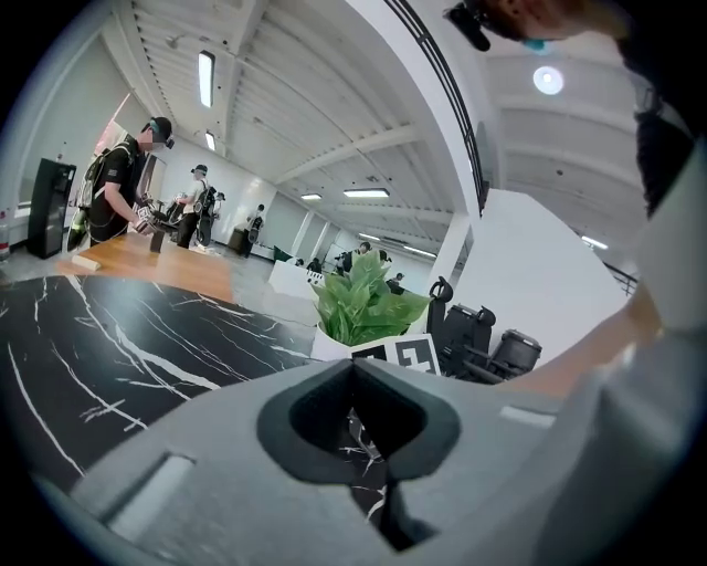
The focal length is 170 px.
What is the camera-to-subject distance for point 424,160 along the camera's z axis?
1874 mm

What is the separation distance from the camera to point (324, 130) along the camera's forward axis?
201.9 cm

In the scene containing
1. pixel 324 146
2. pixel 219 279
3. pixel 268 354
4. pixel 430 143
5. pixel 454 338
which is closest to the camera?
pixel 268 354

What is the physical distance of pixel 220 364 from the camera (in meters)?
0.20

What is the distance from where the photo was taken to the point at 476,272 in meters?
2.63

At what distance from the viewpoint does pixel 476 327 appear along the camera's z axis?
135.6 centimetres

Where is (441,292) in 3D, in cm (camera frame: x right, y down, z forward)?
(65.0, 9.1, 114.4)

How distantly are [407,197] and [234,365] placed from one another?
365.0 centimetres

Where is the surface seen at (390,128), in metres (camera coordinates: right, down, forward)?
(0.449, -1.830, 1.573)

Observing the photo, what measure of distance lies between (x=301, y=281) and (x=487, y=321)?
11.819ft

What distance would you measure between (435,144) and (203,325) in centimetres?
207.7

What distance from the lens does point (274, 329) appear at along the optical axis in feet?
1.19

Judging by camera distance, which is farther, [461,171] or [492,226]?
[492,226]

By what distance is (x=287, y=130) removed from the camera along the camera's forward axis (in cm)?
221.6

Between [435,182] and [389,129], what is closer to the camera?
[389,129]

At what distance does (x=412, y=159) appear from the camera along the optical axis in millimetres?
1970

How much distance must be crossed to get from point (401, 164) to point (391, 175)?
423 millimetres
